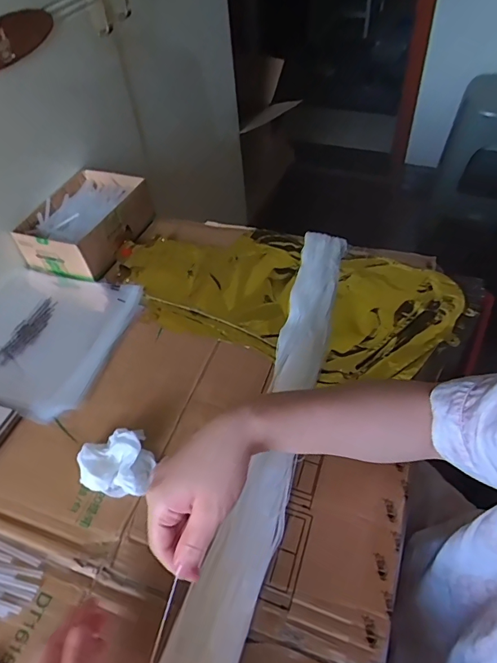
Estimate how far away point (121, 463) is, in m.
0.443
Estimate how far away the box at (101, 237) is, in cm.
70.0
